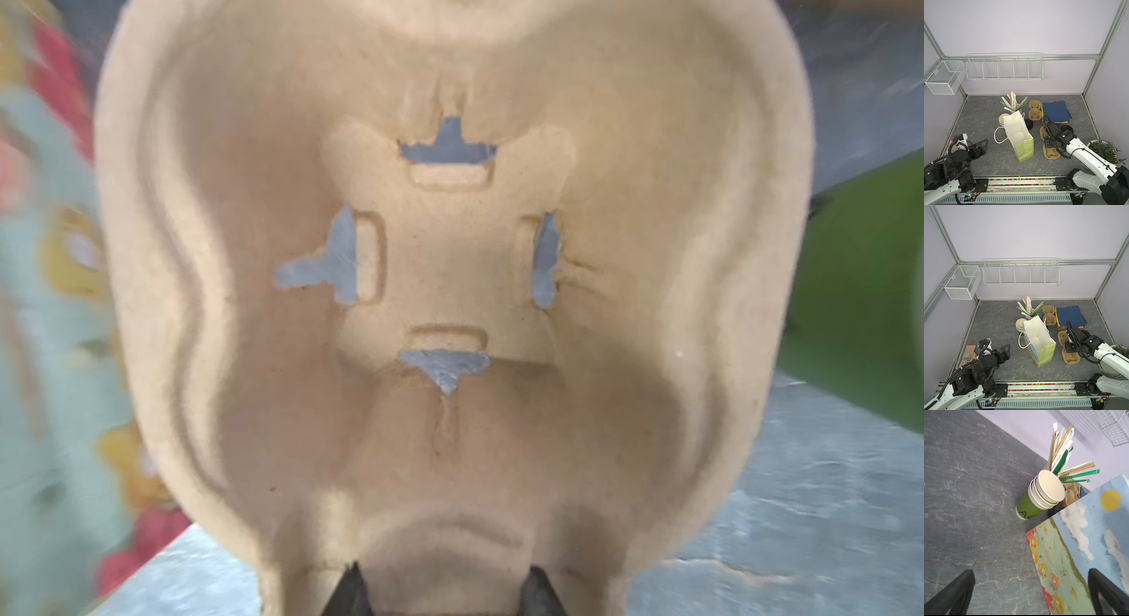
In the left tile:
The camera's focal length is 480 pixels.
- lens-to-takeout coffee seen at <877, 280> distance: 111 millimetres
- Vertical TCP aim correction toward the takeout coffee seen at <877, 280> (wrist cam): up
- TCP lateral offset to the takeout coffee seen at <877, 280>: right: 102 millimetres
